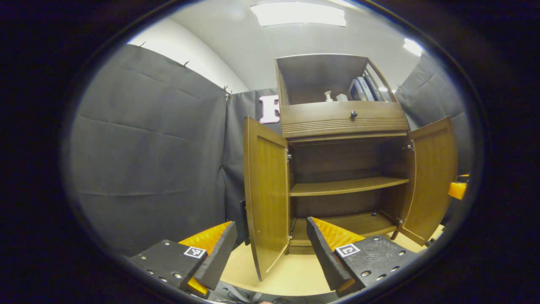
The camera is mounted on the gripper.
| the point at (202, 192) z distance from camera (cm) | 90.3 |
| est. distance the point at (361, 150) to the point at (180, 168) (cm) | 121.6 |
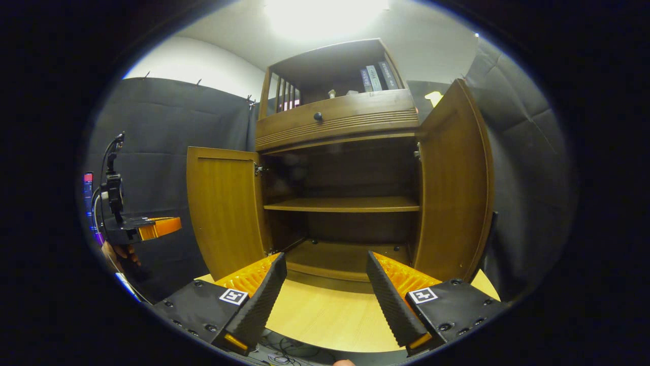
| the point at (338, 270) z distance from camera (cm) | 54.7 |
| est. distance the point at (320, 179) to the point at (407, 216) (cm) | 50.8 |
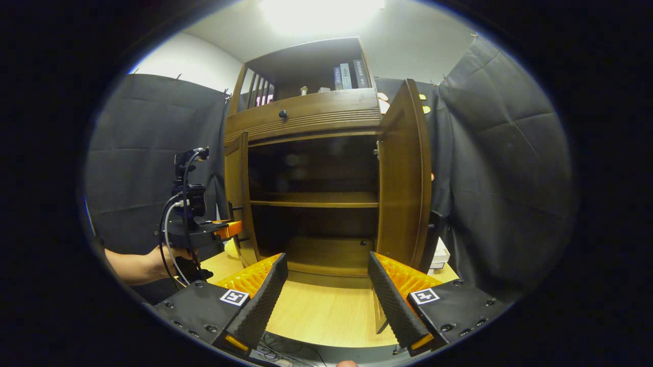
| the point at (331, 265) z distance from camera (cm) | 56.0 |
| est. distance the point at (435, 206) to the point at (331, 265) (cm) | 80.3 |
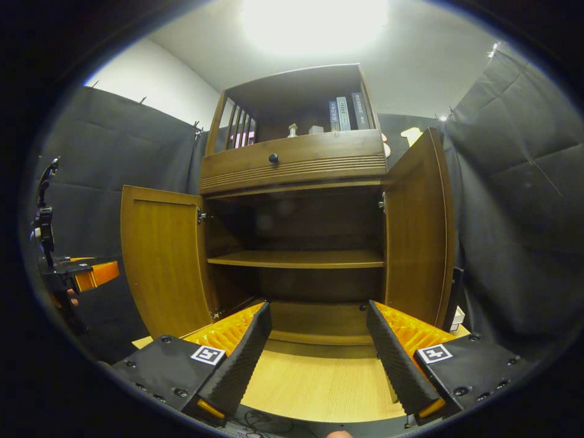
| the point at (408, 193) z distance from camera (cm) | 24.8 |
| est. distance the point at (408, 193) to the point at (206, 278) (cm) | 62.6 |
